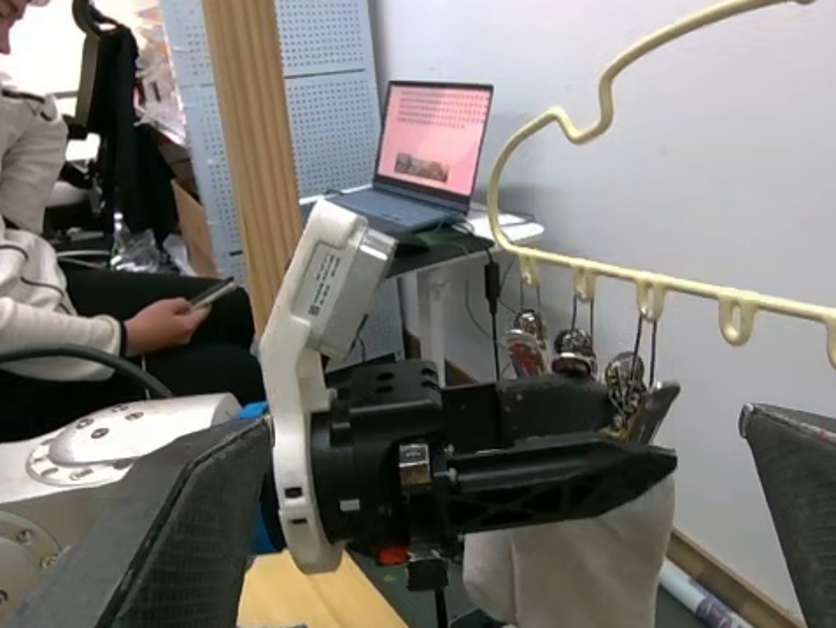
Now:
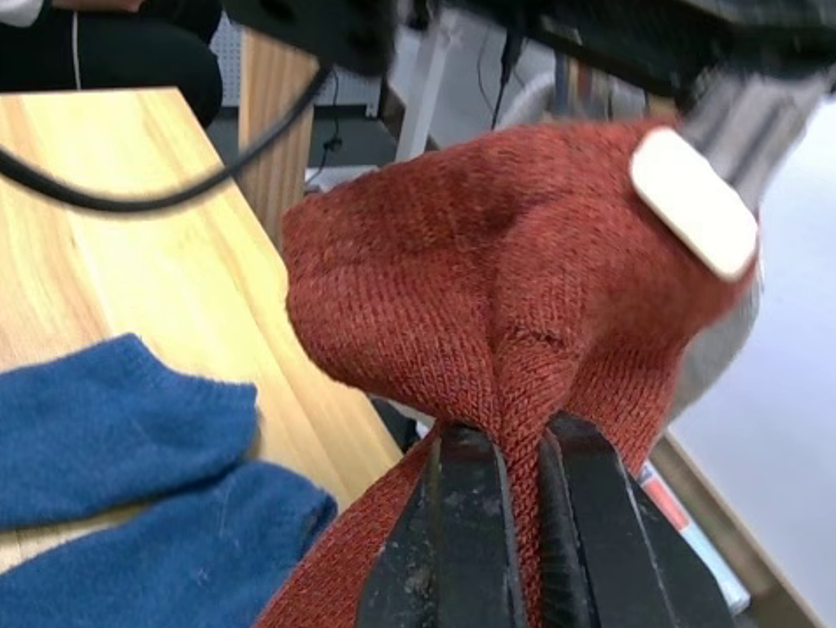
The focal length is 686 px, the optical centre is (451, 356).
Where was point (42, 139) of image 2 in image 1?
hidden
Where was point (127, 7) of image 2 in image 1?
[181, 341]
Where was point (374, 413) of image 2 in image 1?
[406, 626]
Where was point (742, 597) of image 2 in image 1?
out of view
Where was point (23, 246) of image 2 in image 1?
hidden
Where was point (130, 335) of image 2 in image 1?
hidden
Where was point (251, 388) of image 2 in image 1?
out of view
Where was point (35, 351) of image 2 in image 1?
out of view
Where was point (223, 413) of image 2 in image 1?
out of view
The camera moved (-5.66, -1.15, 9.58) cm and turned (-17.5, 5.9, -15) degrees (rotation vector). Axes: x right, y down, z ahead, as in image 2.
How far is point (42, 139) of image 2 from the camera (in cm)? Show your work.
Same point in image 1: hidden, so can't triangulate
Depth ≈ 42.4 cm
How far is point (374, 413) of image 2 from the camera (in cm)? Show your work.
Same point in image 1: (406, 626)
Lens distortion: small
Corrected for the turn = (406, 626) rotated by (17.5, -5.9, 15) degrees = (301, 380)
Shift in x = 301 - 374 = -73 px
Pixels from centre = 301 - 451 = -150 px
Depth = (focal length × move right - pixels from centre × move ahead) / shift = (686 × (-5.66) - (-150) × 9.58) / (-73) = (-3882.76 - (-1437)) / (-73) = -2445.76 / (-73) = 33.5 cm
